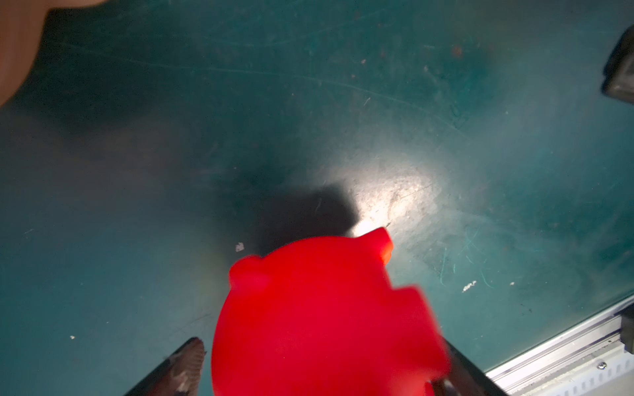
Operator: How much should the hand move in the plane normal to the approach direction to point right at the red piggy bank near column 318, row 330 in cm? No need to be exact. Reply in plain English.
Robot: Pointing the fingers straight at the red piggy bank near column 318, row 330 calls for a shift of 0 cm to the right and 1 cm up.
